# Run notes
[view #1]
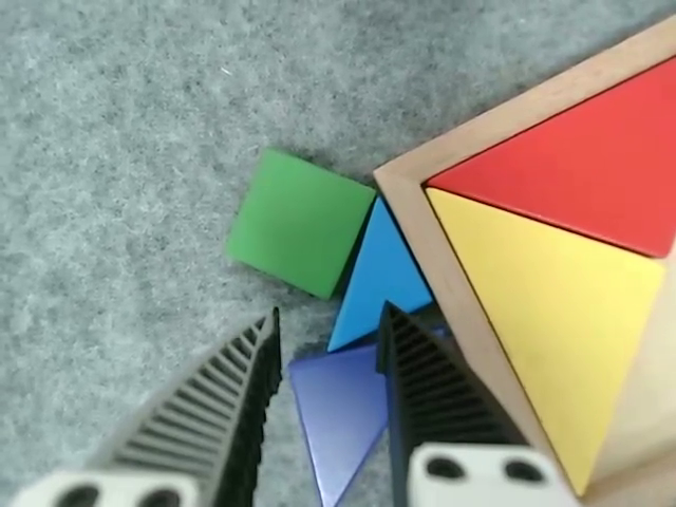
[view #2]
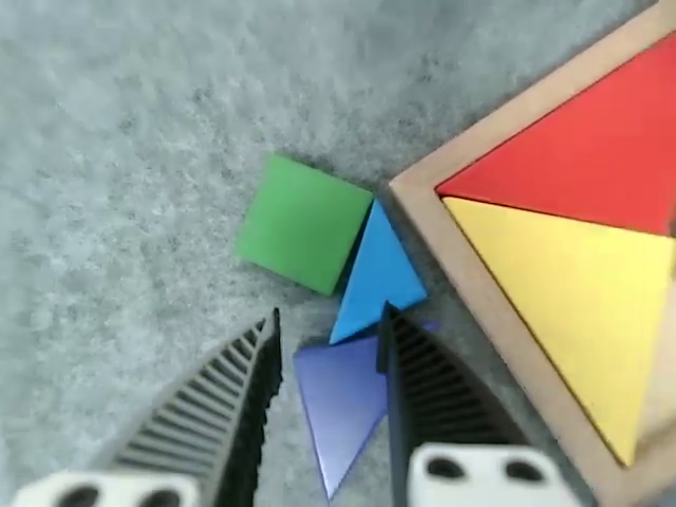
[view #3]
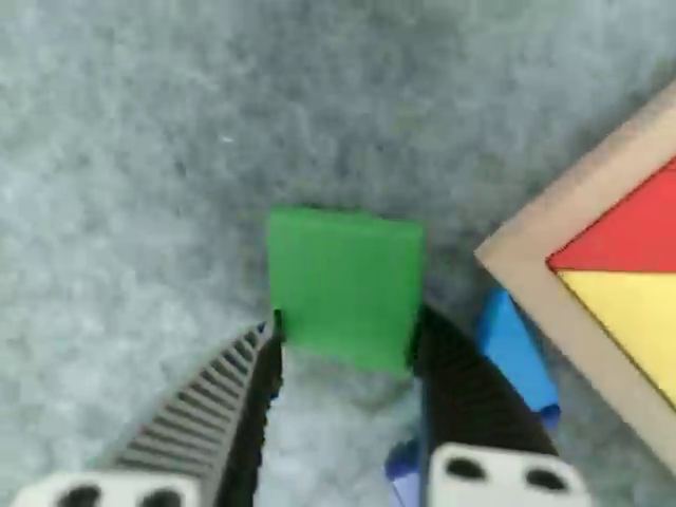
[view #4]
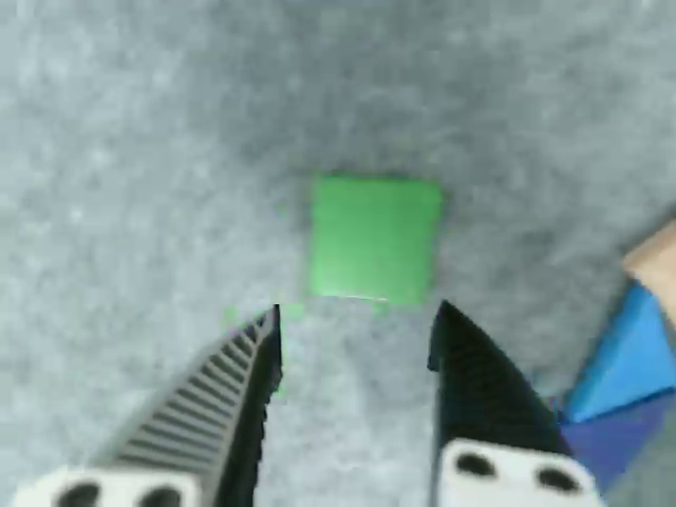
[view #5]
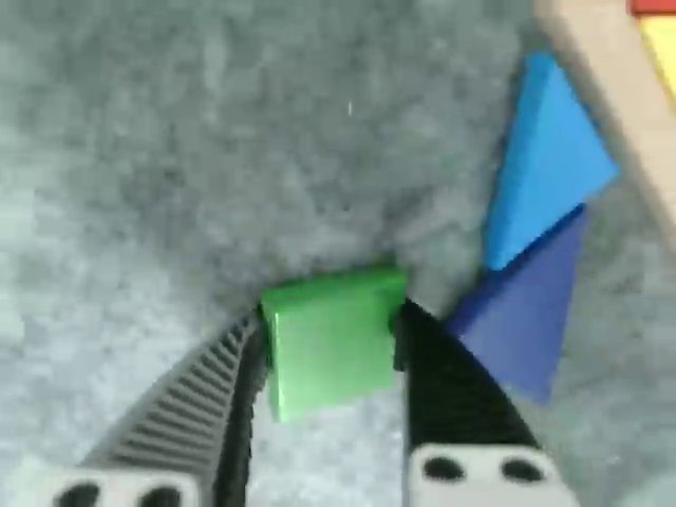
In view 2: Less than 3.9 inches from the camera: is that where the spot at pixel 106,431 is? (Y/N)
N
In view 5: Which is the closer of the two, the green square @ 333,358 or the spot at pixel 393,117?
The nearer one is the spot at pixel 393,117.
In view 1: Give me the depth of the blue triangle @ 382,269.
5.5 inches or so.
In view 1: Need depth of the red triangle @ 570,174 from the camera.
The camera is 5.4 inches from the red triangle @ 570,174.
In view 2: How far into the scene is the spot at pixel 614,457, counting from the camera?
It's 5.7 inches away.
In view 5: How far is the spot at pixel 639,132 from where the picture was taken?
Maybe 3.5 inches.
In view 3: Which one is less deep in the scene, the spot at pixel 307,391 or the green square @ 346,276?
The green square @ 346,276 is the nearer one.
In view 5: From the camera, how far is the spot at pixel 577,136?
3.5 inches.
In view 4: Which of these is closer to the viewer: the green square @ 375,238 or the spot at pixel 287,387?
It looks like the green square @ 375,238 is nearer.
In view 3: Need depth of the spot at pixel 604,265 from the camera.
The spot at pixel 604,265 sits about 4.3 inches away.
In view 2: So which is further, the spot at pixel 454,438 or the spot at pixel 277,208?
the spot at pixel 277,208
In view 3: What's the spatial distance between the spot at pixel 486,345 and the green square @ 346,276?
Around 1.5 inches, point to point.
